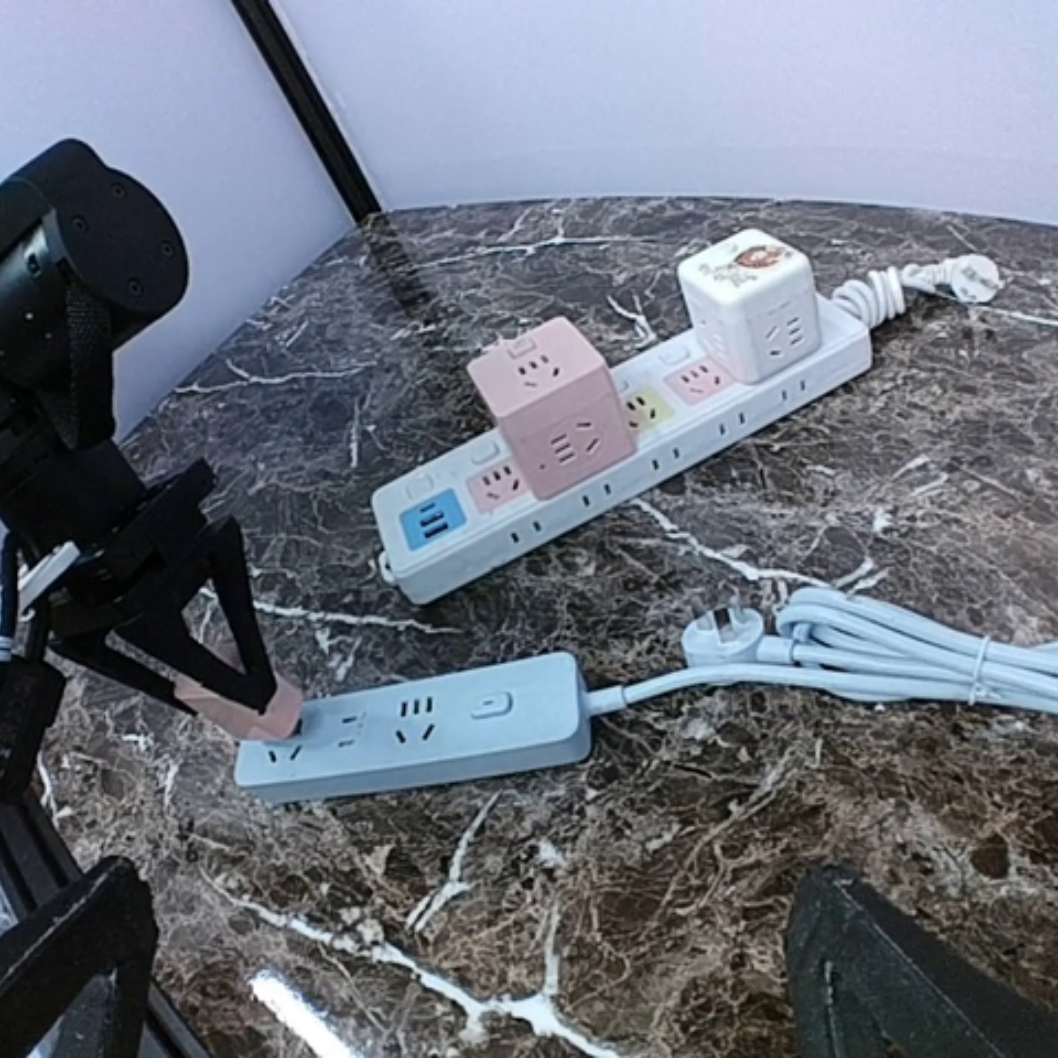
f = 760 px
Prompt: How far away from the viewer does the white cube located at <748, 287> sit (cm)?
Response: 34 cm

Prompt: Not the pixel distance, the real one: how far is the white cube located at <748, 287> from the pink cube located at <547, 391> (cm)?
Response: 11 cm

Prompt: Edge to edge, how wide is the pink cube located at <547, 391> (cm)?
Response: 6 cm

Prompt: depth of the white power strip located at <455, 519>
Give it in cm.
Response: 40 cm

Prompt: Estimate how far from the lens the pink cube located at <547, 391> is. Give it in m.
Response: 0.35 m

